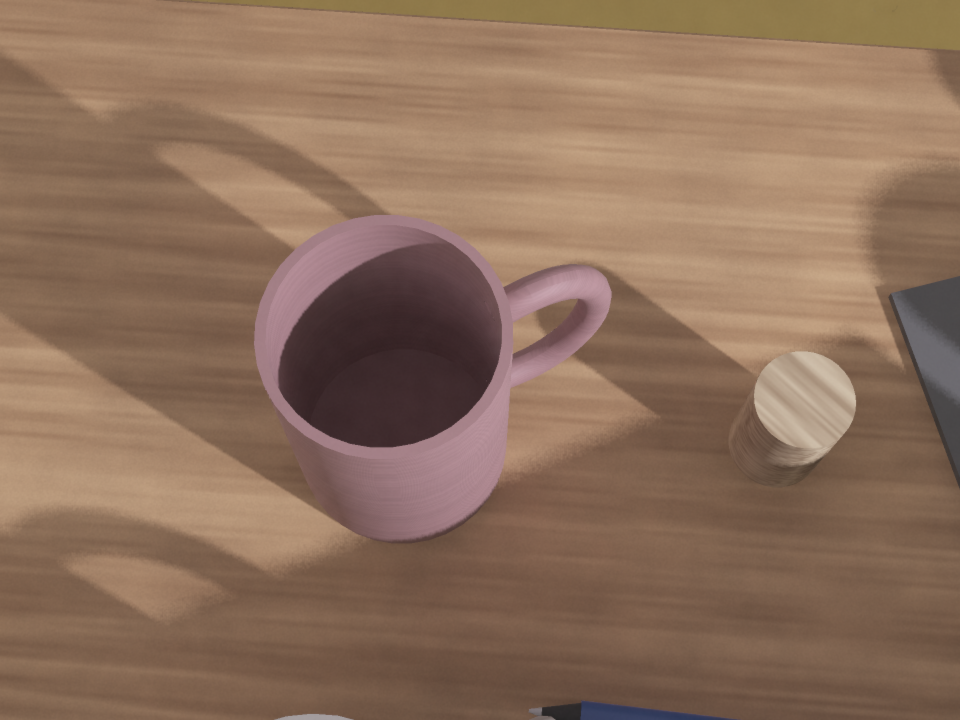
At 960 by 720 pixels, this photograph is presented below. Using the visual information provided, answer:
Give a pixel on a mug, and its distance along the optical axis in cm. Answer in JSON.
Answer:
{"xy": [406, 368], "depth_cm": 50.0}

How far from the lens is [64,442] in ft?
1.626

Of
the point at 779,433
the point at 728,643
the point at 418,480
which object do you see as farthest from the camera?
the point at 728,643

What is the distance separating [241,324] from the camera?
1.670 feet

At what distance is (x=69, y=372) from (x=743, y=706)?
0.809 feet

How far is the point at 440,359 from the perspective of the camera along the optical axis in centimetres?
50.1

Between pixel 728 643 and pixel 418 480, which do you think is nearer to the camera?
pixel 418 480

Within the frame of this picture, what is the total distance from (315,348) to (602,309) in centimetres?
9.0

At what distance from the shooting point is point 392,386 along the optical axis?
0.498m

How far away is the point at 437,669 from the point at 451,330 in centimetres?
10.7

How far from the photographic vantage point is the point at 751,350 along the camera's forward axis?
1.661 ft

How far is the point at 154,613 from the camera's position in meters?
0.478

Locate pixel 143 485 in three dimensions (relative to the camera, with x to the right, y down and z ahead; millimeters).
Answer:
(-111, 41, 491)

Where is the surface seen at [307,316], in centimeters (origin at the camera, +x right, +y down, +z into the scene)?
(-5.0, -1.3, 43.6)

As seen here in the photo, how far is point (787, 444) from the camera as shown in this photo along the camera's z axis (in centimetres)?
44.6

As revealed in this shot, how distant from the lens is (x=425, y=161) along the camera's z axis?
1.735ft

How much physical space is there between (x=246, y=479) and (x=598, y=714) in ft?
0.449

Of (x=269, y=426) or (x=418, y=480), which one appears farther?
(x=269, y=426)
